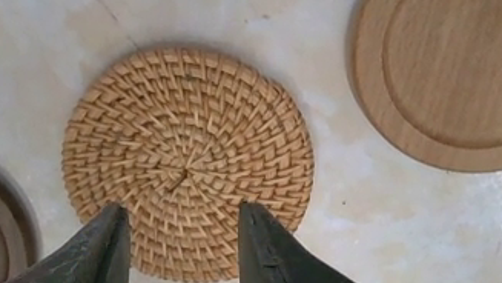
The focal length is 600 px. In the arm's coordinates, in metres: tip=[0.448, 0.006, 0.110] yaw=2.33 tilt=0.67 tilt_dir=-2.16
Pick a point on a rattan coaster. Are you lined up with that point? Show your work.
Rattan coaster: at (180, 136)
Where the gripper would land if it went straight down: (226, 142)
Offset right in the picture ≈ -0.018 m
Offset up in the picture ≈ 0.001 m
Picture right, in the arm's axes = (cos(yaw), sin(yaw)) = (cos(2.33), sin(2.33)) = (-0.688, 0.725)
Picture up, in the arm's axes = (-sin(yaw), cos(yaw)) = (-0.725, -0.688)
Move = offset right × picture right + offset up × picture up = -0.018 × (-0.688, 0.725) + 0.001 × (-0.725, -0.688) = (0.012, -0.014) m
Target = tip + move = (0.448, 0.006) + (0.012, -0.014) = (0.460, -0.008) m
Distance to move = √(0.012² + (-0.014)²) = 0.018 m
Lined up (within 0.02 m)? 0.018 < 0.02, so yes
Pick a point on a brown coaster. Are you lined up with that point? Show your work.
Brown coaster: at (487, 36)
Where the gripper would land if it went straight down: (226, 142)
Offset right in the picture ≈ 0.090 m
Offset up in the picture ≈ 0.041 m
Picture right, in the arm's axes = (cos(yaw), sin(yaw)) = (cos(2.33), sin(2.33)) = (-0.688, 0.725)
Picture up, in the arm's axes = (-sin(yaw), cos(yaw)) = (-0.725, -0.688)
Move = offset right × picture right + offset up × picture up = 0.090 × (-0.688, 0.725) + 0.041 × (-0.725, -0.688) = (-0.092, 0.037) m
Target = tip + move = (0.448, 0.006) + (-0.092, 0.037) = (0.356, 0.043) m
Distance to move = √((-0.092)² + 0.037²) = 0.099 m
Lined up (within 0.02 m)? 0.099 ≥ 0.02, so no
